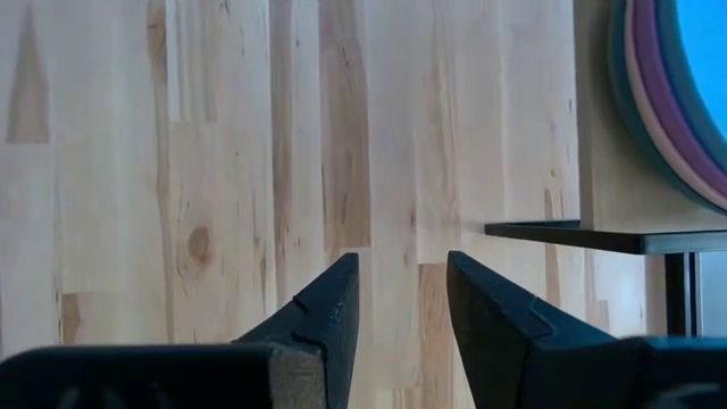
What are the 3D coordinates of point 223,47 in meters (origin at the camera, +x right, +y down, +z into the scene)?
(-0.131, -0.141, 0.326)

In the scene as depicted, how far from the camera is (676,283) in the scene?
1.258 feet

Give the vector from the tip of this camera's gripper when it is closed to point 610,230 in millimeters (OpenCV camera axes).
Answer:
(132, -4, 107)

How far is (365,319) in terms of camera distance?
346 mm

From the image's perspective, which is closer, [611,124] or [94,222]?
[611,124]

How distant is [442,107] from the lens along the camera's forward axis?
0.357m

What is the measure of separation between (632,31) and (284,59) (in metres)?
0.263

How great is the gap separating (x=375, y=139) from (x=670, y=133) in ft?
0.733

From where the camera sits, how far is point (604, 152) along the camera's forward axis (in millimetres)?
217

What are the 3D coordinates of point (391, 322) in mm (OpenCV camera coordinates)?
(20, 110, 350)

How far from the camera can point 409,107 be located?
352 millimetres

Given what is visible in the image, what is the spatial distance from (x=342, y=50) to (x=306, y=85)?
4.8 cm

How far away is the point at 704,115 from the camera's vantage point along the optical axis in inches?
6.16

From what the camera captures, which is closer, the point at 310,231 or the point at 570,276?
the point at 310,231

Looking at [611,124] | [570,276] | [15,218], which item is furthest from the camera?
[570,276]

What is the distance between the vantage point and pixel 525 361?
62 mm

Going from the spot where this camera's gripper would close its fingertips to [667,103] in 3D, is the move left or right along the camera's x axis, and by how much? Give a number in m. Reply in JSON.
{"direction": "right", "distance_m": 0.127}

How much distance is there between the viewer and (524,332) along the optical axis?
0.063 meters

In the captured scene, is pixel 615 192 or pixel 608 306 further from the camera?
pixel 608 306

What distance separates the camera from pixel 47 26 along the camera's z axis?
12.01 inches

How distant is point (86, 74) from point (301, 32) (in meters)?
0.186

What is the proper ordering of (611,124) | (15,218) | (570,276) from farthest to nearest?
(570,276) → (15,218) → (611,124)

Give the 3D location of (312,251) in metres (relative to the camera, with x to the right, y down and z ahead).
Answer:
(-0.053, 0.042, 0.338)

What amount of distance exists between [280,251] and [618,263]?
0.347 meters

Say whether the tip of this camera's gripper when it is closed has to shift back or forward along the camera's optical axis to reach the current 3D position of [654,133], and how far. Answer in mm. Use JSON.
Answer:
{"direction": "forward", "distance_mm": 72}

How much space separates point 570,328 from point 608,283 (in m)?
0.390

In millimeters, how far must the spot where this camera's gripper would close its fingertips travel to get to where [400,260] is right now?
244
